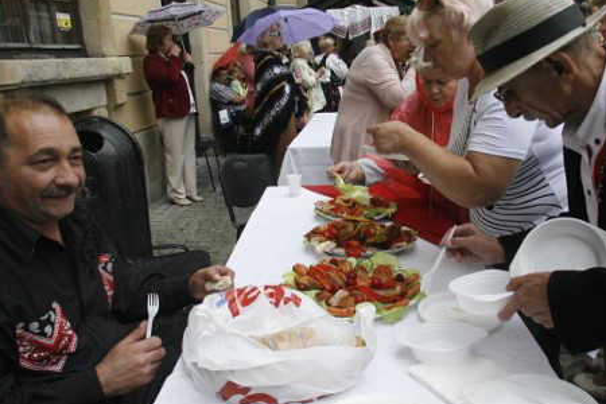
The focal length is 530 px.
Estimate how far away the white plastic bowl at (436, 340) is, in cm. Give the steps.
Edges: (396, 337), (486, 337)
Real span ≈ 26.2 cm
Span in the image = 486 − 396 = 90 px
Distance = focal length × real span / span in the image = 530 × 26.2 / 90 = 154.3 cm
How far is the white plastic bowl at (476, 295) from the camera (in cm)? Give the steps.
Edges: (451, 292), (510, 292)
Real span ≈ 20.0 cm
Span in the image = 510 − 451 = 59 px
Distance = focal length × real span / span in the image = 530 × 20.0 / 59 = 179.7 cm
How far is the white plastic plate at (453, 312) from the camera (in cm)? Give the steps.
Edges: (417, 309), (502, 323)
Real span ≈ 28.5 cm
Span in the image = √((502 − 417)² + (323 − 309)²) = 86 px
Distance = focal length × real span / span in the image = 530 × 28.5 / 86 = 175.6 cm
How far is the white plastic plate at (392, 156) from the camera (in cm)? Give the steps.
Edges: (361, 149), (407, 156)
Real span ≈ 20.0 cm
Span in the image = √((407 − 361)² + (156 − 149)²) = 47 px
Distance = focal length × real span / span in the image = 530 × 20.0 / 47 = 225.5 cm
